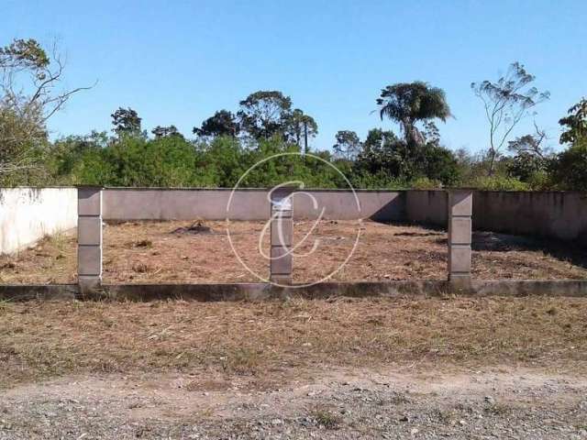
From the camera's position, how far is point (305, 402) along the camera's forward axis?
4.36 meters

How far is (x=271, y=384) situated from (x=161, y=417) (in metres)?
0.99

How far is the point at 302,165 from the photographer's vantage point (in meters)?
29.9

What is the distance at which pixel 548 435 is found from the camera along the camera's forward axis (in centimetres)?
377

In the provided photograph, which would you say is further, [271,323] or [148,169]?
[148,169]

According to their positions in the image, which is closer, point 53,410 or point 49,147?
point 53,410

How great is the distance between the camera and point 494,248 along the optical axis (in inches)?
540

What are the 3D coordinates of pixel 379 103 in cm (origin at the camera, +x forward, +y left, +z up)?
(3325, -462, 629)

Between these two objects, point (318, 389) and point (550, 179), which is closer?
point (318, 389)

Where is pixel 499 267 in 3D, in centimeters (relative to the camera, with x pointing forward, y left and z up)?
(1094, -365, -84)

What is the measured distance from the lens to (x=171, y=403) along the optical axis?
4320mm

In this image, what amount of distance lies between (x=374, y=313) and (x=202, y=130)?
134 feet

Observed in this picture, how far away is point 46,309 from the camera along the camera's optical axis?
7.24m

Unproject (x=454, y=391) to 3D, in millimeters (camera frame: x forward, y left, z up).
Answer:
(4613, -1202, -1284)

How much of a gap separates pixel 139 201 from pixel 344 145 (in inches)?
1187

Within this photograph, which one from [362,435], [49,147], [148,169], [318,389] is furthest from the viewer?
[148,169]

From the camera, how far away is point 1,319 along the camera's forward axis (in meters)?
6.79

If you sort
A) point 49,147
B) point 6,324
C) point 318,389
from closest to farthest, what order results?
point 318,389, point 6,324, point 49,147

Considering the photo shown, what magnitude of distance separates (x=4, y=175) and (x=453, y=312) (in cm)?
906

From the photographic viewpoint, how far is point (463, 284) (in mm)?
8039

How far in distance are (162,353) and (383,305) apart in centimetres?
306

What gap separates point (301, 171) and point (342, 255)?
1706 centimetres

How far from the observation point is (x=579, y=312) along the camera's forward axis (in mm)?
7285
